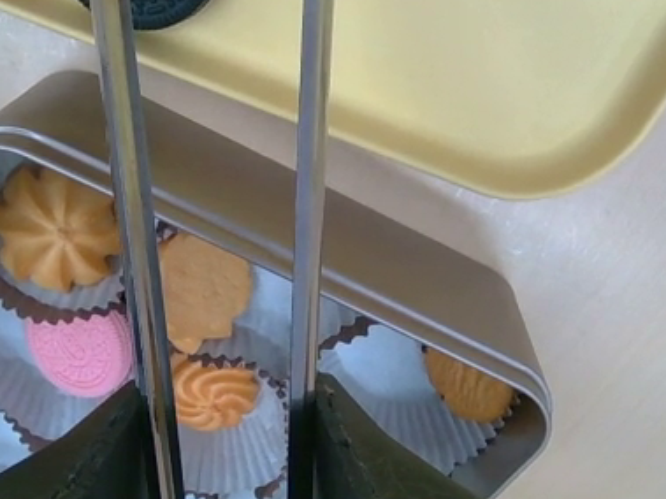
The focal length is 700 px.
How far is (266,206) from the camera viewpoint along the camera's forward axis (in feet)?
0.651

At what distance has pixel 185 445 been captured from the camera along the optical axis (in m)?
0.266

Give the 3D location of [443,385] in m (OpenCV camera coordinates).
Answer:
(0.038, 0.047, 0.242)

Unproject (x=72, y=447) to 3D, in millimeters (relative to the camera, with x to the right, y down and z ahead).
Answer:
(-38, 29, 96)

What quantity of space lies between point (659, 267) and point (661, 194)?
0.027 meters

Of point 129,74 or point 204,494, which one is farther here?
point 204,494

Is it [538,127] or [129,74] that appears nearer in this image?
[129,74]

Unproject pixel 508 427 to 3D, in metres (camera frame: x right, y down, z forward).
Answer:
(0.055, 0.057, 0.224)

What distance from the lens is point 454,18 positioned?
8.05 inches

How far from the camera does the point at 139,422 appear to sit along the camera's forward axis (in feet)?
0.383

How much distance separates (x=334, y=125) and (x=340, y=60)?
19mm

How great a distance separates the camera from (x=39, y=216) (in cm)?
21.1

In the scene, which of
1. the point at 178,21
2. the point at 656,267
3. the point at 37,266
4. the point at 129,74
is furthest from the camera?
the point at 656,267

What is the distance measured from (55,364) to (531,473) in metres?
0.196

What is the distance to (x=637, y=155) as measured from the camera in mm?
225

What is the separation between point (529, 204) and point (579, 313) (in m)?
0.048

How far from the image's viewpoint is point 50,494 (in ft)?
0.259

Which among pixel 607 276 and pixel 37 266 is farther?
pixel 607 276

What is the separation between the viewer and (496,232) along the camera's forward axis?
0.780ft

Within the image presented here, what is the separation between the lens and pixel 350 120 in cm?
21.7

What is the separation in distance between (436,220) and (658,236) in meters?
0.072

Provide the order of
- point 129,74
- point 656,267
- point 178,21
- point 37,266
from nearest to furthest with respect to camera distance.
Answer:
1. point 129,74
2. point 178,21
3. point 37,266
4. point 656,267

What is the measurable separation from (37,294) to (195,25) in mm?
102
